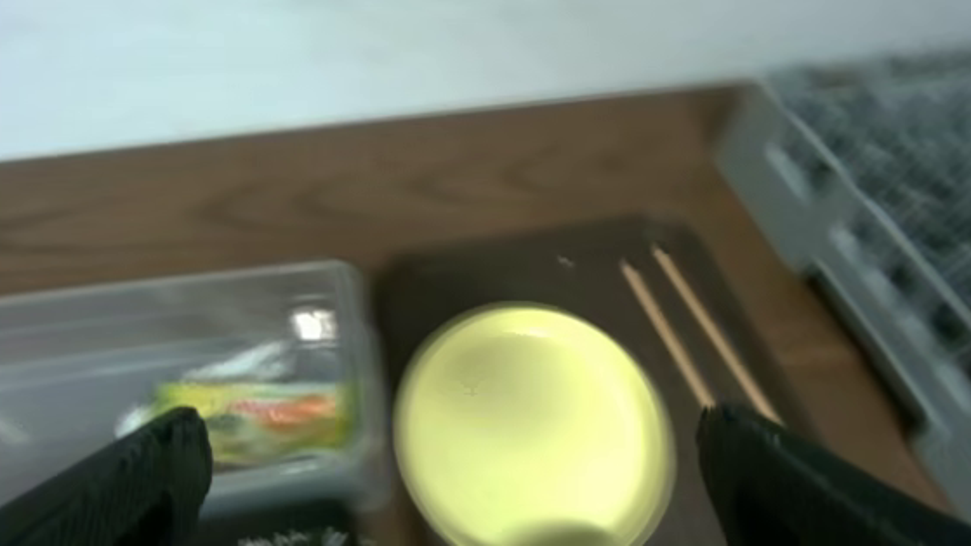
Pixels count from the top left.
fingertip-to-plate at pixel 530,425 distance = 33.5 cm
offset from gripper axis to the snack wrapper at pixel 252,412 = Left 13.3 cm; down 20.3 cm
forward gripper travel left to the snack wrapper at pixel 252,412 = 21.7 cm
